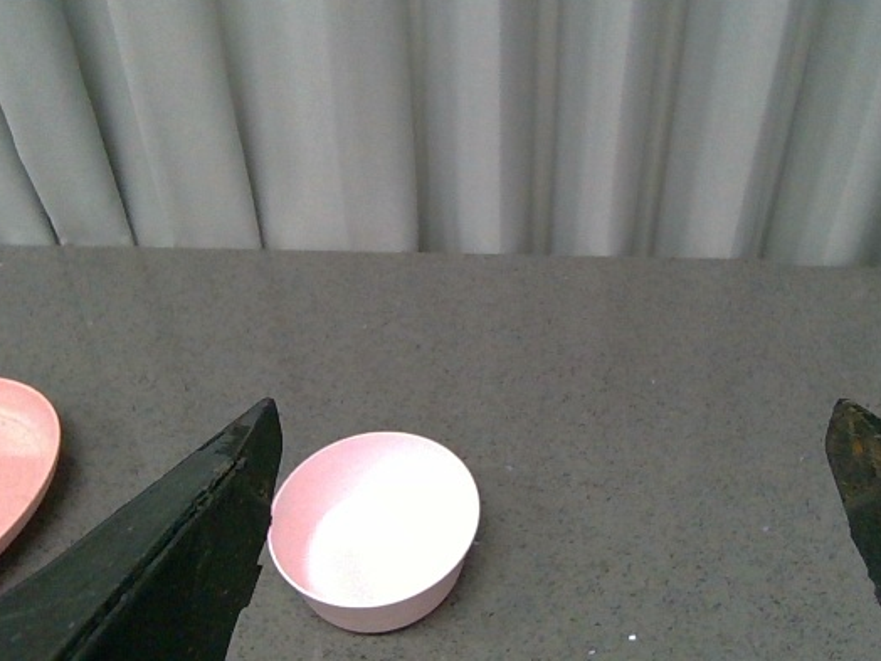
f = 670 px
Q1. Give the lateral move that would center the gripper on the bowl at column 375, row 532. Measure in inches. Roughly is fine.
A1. Just about 3 in left.

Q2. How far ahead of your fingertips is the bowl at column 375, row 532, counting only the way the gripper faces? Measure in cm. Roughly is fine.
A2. Close to 21 cm.

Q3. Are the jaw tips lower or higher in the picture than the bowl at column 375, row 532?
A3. In the picture, the jaw tips appear higher than the bowl at column 375, row 532.

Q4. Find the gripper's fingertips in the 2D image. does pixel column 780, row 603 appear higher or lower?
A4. In the 2D image, pixel column 780, row 603 appears lower than the gripper's fingertips.

